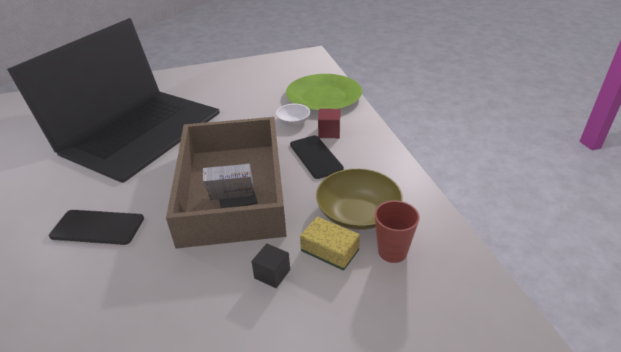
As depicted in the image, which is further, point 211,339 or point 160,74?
point 160,74

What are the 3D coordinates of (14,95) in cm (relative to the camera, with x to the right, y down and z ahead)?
(-84.5, -22.9, 129.3)

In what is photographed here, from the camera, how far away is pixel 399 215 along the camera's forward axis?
2.540 ft

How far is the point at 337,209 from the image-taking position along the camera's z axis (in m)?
0.874

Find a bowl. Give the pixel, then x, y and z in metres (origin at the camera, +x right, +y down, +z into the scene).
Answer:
[355, 196], at (0.089, 0.041, 0.901)

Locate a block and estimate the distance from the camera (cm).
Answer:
(329, 123), 104.8 cm

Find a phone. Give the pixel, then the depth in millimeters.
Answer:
[316, 157], 1002 millimeters

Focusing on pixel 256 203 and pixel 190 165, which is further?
pixel 190 165

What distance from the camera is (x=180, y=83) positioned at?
52.06 inches

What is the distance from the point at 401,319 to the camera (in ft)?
2.248

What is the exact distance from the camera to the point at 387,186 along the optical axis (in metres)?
0.889

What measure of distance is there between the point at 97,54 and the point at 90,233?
1.592 feet

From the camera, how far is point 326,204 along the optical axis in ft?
2.851

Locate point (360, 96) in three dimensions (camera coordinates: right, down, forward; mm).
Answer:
(131, -208, 1187)

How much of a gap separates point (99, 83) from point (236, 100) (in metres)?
0.339

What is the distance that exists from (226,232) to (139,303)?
18.0 centimetres

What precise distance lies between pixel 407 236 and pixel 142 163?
1.987 feet

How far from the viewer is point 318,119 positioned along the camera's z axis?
1046 millimetres

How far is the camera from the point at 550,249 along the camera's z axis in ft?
5.232

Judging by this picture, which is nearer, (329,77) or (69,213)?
(69,213)
